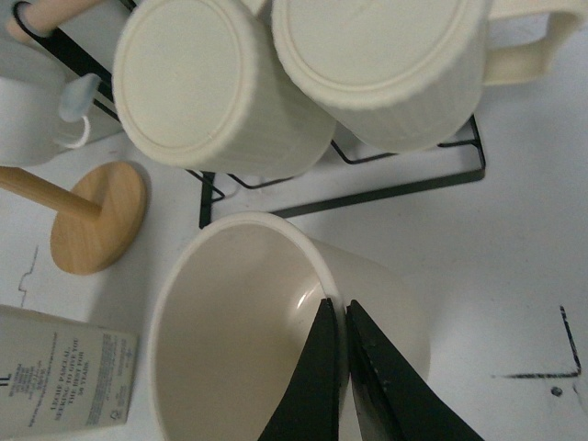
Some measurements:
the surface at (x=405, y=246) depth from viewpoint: 24.8 cm.
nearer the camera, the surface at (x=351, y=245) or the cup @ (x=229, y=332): The cup @ (x=229, y=332).
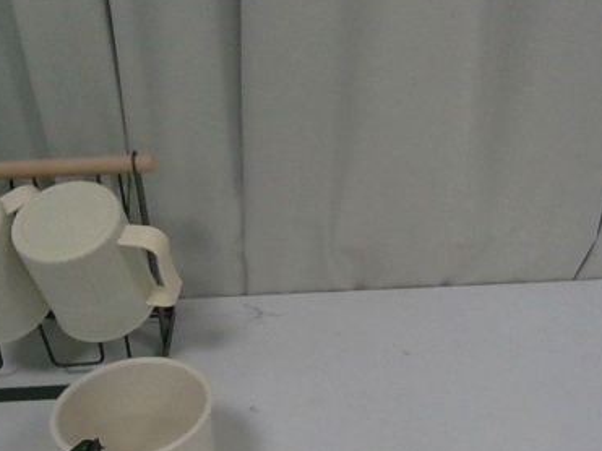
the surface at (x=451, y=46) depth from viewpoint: 52.4 cm.
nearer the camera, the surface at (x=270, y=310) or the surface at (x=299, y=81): The surface at (x=299, y=81).
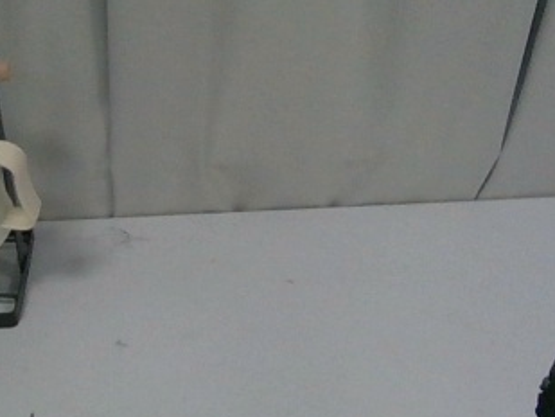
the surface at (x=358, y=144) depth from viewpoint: 62.8 cm.
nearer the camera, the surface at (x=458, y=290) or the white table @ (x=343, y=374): The white table @ (x=343, y=374).
